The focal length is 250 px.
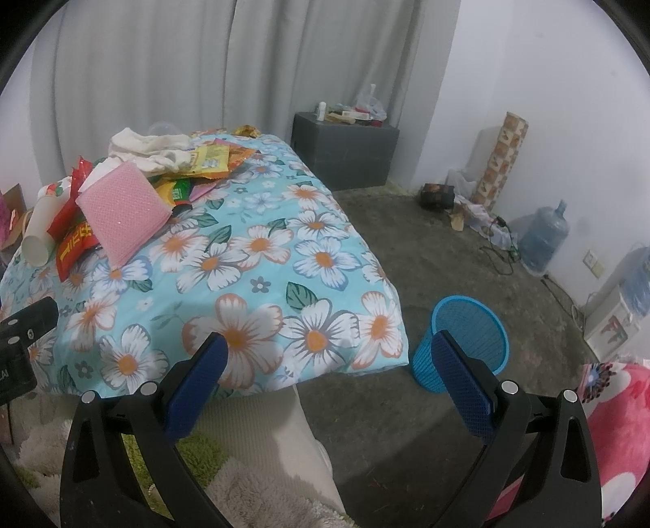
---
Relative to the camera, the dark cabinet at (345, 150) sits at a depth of one hundred twenty-four centimetres.
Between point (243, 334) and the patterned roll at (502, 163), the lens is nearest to point (243, 334).
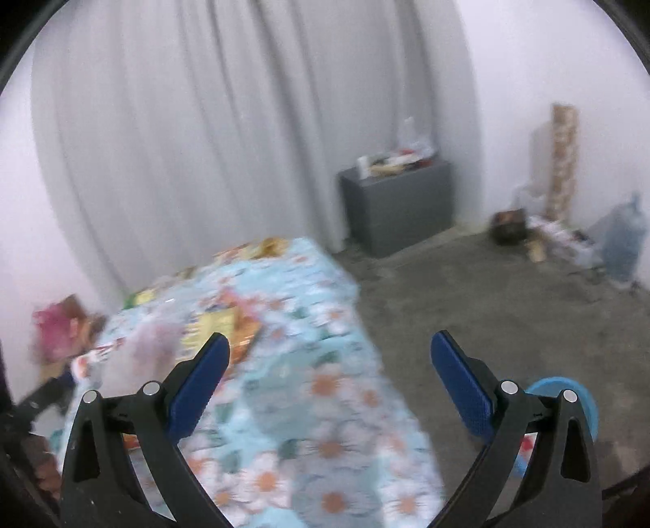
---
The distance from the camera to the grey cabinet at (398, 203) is one hundred thirteen centimetres.
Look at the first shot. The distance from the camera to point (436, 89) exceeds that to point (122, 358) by ninety-six centimetres.
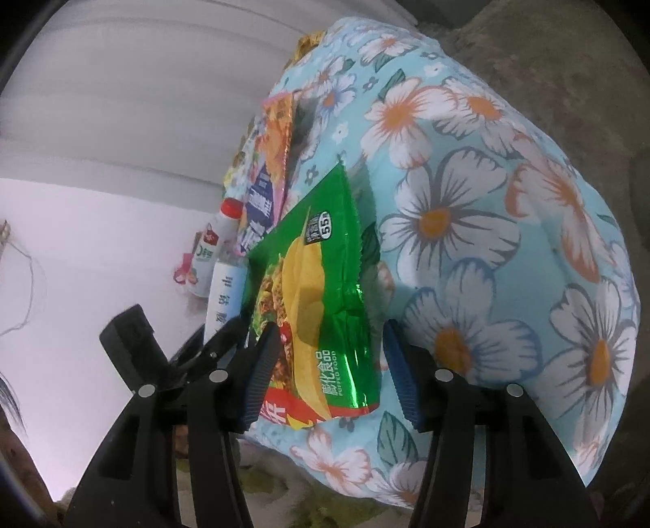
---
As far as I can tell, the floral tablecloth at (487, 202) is seven centimetres from the camera.
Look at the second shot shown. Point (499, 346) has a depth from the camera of sixty-eight centimetres.
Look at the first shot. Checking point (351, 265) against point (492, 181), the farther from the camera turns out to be point (492, 181).
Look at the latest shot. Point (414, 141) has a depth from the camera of ten centimetres.
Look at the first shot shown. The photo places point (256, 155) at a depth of forty-two centimetres.
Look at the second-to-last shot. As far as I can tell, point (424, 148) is one hundred nineteen centimetres from the camera.
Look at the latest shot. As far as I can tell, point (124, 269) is one hundred twelve centimetres from the camera.
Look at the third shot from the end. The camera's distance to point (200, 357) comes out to eight centimetres.
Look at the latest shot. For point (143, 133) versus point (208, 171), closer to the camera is point (143, 133).
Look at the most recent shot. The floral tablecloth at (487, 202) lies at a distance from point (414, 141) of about five centimetres.
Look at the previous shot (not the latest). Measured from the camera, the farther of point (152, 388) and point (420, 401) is point (420, 401).
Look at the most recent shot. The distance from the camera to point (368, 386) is ten centimetres.
